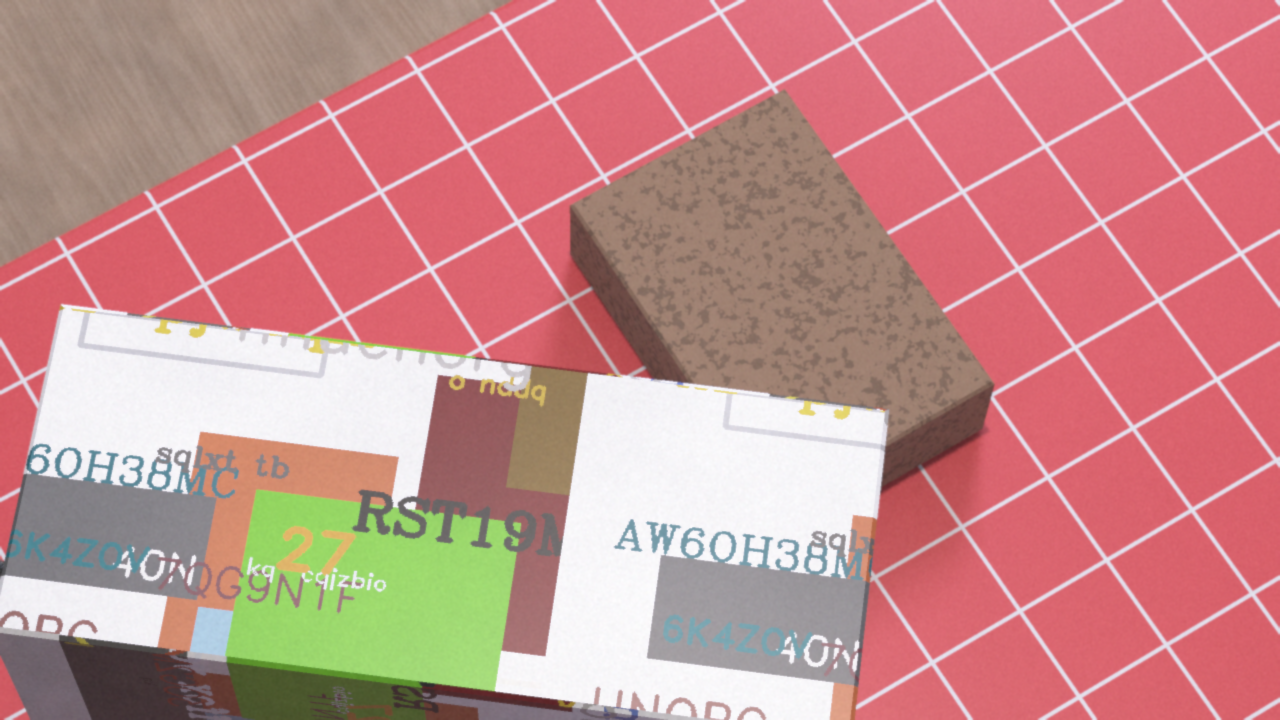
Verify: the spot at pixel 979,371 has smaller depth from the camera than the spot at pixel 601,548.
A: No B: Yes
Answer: A: No
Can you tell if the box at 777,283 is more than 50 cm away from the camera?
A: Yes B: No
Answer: A: Yes
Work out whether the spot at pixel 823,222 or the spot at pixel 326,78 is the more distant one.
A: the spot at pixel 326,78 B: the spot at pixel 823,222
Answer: A: the spot at pixel 326,78
